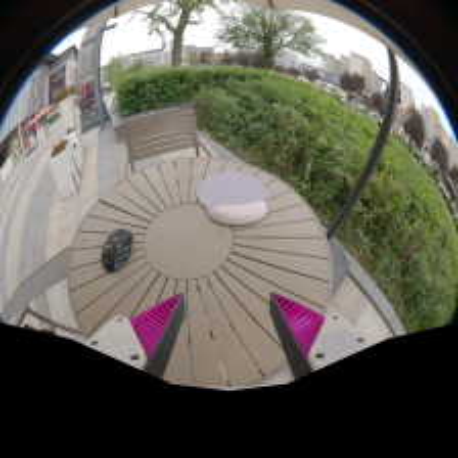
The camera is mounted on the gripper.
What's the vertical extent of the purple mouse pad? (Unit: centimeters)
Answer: 2.7 cm
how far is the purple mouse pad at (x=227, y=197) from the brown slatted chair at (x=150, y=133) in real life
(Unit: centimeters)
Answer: 80.7 cm
